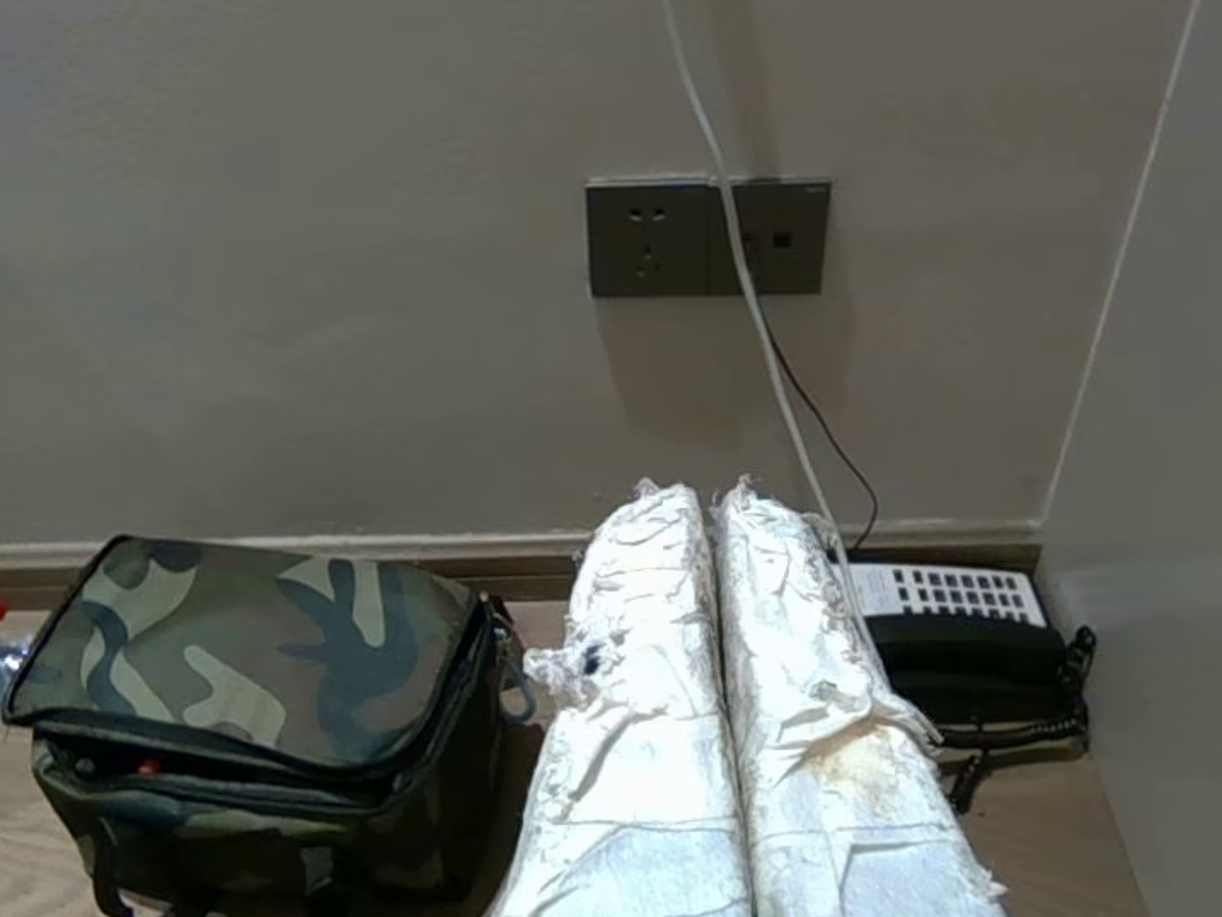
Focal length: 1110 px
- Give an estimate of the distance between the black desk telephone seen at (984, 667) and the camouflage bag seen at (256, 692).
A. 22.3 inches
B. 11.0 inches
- A
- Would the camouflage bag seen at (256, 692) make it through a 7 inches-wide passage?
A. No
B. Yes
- A
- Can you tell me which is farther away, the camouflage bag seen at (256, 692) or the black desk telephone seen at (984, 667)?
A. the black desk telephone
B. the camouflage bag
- A
